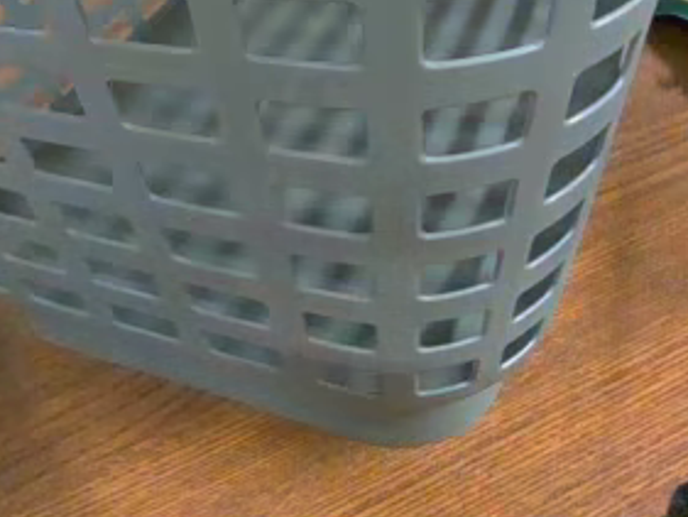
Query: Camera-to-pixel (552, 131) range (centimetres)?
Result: About 16.4cm
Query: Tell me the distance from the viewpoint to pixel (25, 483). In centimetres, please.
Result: About 26.3cm
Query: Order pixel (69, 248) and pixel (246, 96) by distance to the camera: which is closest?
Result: Pixel (246, 96)
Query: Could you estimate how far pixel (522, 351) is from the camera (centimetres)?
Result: About 25.2cm
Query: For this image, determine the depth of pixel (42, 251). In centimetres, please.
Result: About 25.9cm
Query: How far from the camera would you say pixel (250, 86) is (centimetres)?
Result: About 15.9cm
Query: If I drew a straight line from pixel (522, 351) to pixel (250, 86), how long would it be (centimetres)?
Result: About 13.4cm
